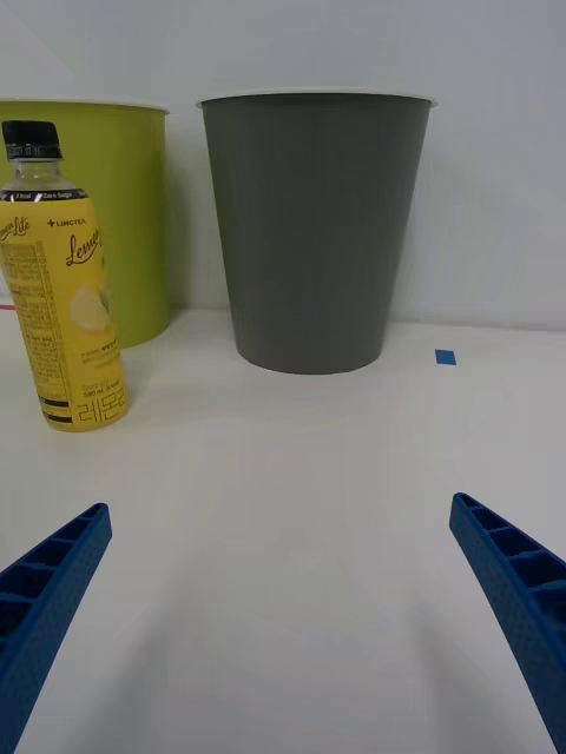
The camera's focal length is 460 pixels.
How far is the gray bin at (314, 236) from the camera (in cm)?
37.4
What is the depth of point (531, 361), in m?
0.470
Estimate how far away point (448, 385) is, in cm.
42.0
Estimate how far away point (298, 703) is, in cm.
17.7
